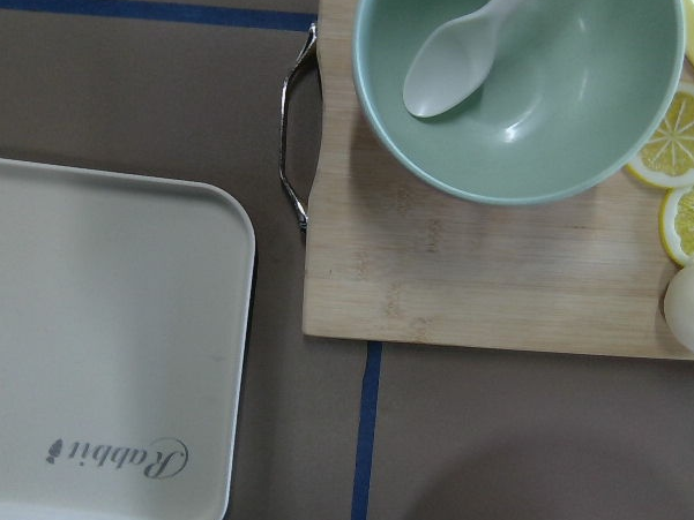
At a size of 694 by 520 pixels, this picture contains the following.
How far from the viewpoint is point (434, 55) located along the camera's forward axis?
0.845ft

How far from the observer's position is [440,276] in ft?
0.996

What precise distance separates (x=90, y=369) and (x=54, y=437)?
5.0cm

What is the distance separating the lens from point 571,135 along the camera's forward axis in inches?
9.91

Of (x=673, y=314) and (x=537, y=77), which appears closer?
(x=537, y=77)

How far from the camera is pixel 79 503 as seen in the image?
338 millimetres

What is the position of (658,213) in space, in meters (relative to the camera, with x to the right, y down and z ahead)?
(0.175, -0.026, 0.298)

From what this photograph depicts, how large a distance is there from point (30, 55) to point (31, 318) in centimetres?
15.7

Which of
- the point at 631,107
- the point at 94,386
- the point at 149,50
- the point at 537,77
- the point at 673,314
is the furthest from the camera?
the point at 94,386

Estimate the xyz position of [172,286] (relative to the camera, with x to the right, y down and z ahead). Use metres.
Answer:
(-0.106, 0.016, 0.324)

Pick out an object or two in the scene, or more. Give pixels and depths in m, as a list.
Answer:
- green bowl (524,89): 0.270 m
- wooden cutting board (478,284): 0.304 m

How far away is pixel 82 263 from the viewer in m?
0.323

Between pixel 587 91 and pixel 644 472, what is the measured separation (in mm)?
236

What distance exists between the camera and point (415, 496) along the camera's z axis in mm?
334

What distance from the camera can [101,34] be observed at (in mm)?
309

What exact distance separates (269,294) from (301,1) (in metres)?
0.172

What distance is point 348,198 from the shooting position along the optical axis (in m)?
0.300

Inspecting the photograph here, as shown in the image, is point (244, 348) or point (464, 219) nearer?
point (464, 219)
